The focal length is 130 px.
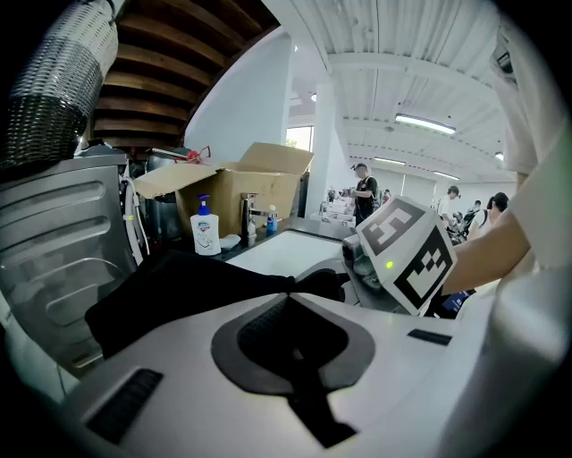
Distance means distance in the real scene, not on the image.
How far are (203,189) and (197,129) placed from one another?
1667 millimetres

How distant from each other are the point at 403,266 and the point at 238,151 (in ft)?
4.764

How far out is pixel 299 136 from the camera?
392.4cm

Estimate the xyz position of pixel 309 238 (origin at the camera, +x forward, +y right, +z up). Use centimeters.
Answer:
(61.3, 10.6, -4.5)

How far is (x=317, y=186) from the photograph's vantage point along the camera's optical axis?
1.751m

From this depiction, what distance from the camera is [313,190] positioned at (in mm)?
1797

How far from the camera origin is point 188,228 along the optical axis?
65.6 centimetres

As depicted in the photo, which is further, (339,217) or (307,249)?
(339,217)

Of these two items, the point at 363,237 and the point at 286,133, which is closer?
the point at 363,237

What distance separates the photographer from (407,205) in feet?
0.306

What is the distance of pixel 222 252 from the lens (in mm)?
383

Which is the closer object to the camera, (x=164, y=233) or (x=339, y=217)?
(x=164, y=233)

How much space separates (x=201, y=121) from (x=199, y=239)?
74.85 inches

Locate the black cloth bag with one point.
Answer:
(178, 291)

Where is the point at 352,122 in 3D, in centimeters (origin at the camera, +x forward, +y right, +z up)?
(254.4, 157.4, 254.4)

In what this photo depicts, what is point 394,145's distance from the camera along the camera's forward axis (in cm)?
294.9

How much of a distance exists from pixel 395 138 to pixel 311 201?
10.756ft

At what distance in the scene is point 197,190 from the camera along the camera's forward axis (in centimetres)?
49.9
